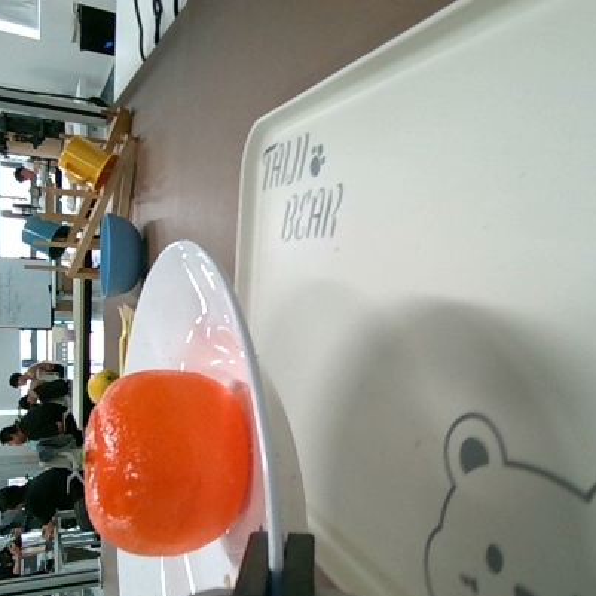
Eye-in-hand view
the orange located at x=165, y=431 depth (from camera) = 0.20 meters.
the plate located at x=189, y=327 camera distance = 0.25 meters.
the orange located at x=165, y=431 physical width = 0.06 meters.
